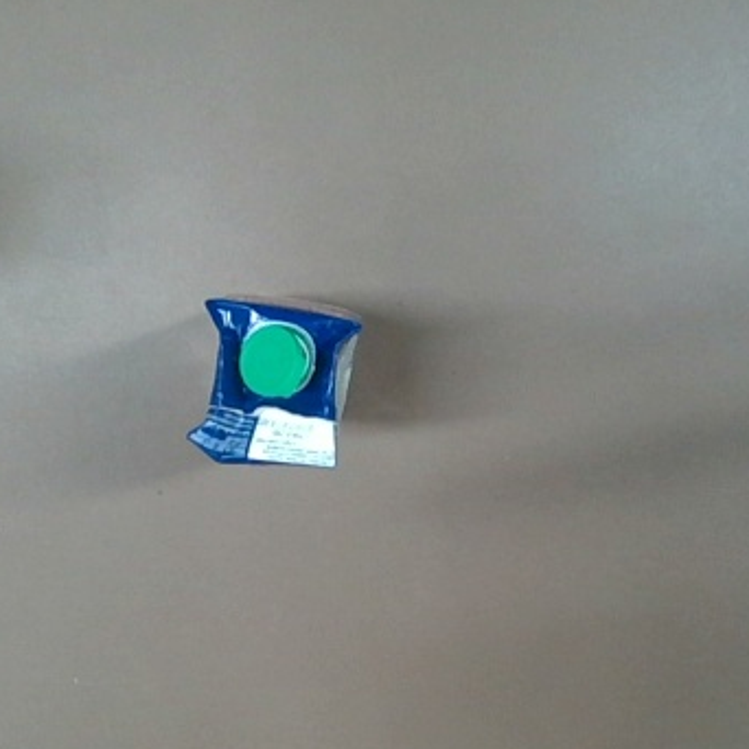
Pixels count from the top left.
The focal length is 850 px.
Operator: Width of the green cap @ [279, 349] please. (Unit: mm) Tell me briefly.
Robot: The real width of the green cap @ [279, 349] is roughly 32mm.
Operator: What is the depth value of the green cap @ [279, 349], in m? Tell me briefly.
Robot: The green cap @ [279, 349] lies at roughly 0.369m from the camera.
